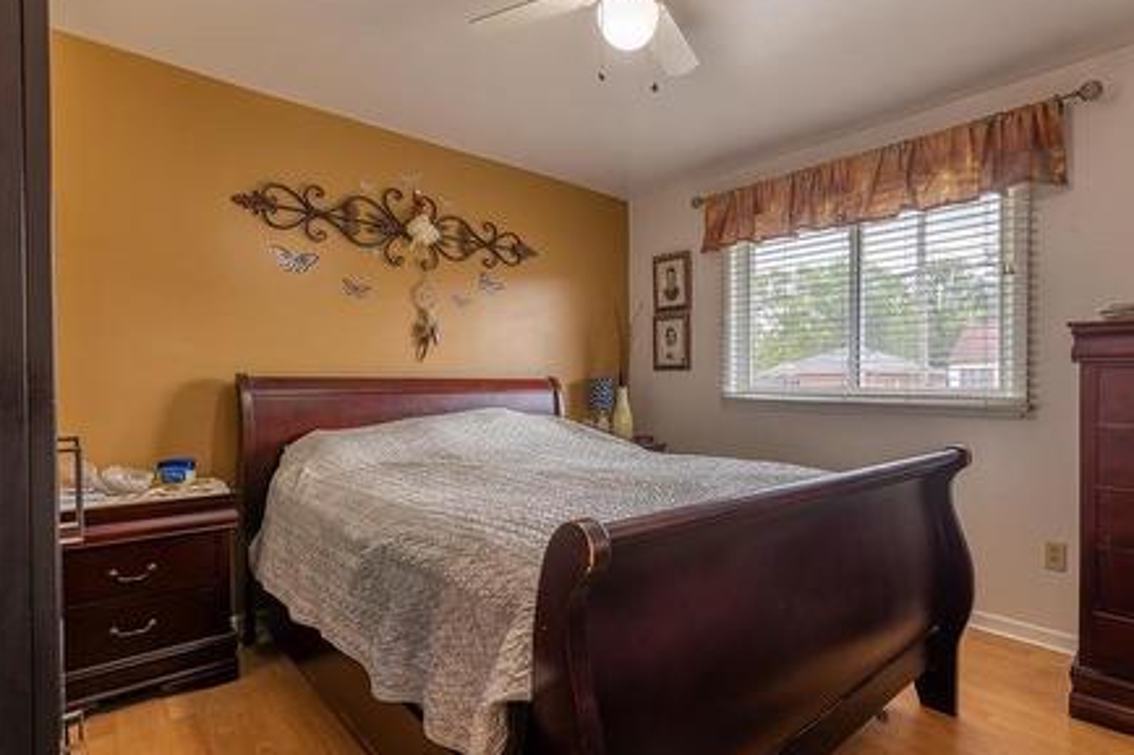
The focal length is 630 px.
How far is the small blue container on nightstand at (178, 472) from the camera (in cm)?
237.1
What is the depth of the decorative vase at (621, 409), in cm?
385.2
